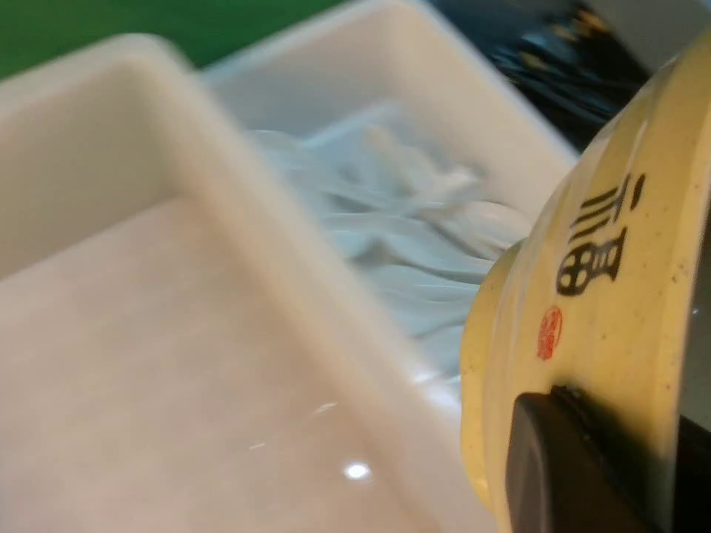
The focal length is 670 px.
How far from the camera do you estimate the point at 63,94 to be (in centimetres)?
44.4

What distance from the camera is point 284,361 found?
505 millimetres

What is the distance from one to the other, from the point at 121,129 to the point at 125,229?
0.304 feet

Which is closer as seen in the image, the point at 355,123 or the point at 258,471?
the point at 258,471

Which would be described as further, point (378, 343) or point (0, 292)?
point (0, 292)

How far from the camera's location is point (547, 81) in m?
0.626

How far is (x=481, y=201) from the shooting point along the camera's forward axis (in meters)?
0.530

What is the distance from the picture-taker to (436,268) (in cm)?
51.2

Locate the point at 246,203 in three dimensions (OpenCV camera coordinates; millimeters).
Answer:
(-77, -44, 466)

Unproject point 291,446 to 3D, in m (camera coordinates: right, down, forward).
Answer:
(-0.046, 0.130, 0.481)

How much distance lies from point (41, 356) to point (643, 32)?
1.847ft

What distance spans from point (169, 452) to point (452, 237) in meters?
0.270

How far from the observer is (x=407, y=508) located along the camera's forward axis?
46.3 cm

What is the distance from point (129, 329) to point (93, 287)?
49 mm

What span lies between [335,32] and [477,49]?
15.4 centimetres

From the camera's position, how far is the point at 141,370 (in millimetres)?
500

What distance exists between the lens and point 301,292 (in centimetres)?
46.7

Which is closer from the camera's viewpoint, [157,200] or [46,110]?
[46,110]

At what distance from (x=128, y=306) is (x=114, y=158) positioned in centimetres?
11.5

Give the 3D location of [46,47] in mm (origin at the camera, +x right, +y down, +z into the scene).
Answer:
(-216, -153, 463)

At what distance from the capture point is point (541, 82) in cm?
62.6
